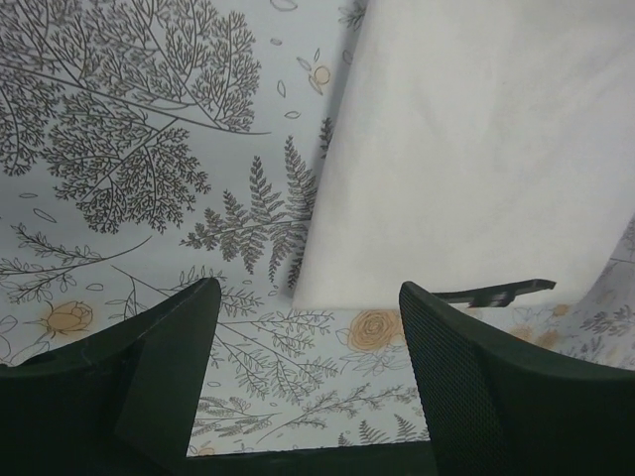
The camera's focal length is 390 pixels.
What's the lateral misalignment of the cloth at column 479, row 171 relative to the jaws (mm)? Number only. Positive means right.
+95

how far ahead along the gripper direction is the cloth
(in mm) Number only.
86

